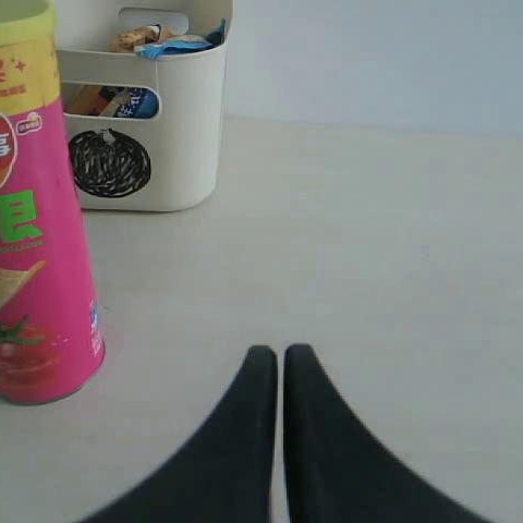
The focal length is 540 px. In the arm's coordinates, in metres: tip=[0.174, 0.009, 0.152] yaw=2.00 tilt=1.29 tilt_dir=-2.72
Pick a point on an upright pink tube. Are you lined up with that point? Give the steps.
Upright pink tube: at (13, 208)
Spot straight below the gripper: below the image
Offset right in the image ~ -0.118 m
Offset up in the image ~ 0.123 m
Image right, in the arm's axes = (cos(yaw), sin(yaw)) = (cos(2.00), sin(2.00)) = (-0.416, 0.909)
Image up, in the arm's axes = (-sin(yaw), cos(yaw)) = (-0.909, -0.416)
Move = offset right * image right + offset up * image up = -0.118 * (-0.416, 0.909) + 0.123 * (-0.909, -0.416) = (-0.063, -0.158) m
New position = tip + move = (0.174, 0.009) + (-0.063, -0.158) = (0.111, -0.149) m
Distance to move = sqrt((-0.063)**2 + (-0.158)**2) = 0.170 m
Lined up (within 0.02 m)? 0.170 >= 0.02, so no
